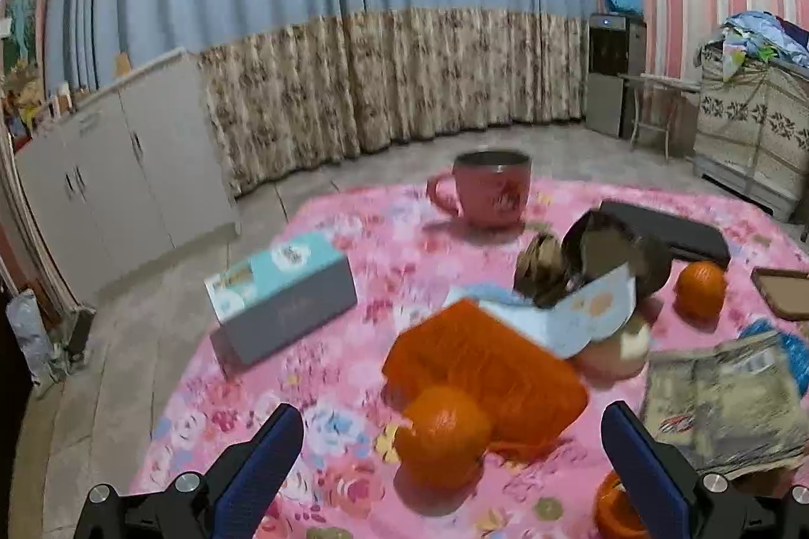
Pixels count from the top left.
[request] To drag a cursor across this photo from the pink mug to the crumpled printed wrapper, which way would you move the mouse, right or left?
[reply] right
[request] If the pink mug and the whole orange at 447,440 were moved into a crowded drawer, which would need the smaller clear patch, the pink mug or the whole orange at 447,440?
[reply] the whole orange
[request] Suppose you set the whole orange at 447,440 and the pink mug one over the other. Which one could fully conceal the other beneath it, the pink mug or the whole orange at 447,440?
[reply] the pink mug
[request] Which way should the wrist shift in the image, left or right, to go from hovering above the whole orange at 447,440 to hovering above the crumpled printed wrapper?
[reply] right
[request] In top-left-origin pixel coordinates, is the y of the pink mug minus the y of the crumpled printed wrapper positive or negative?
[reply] negative
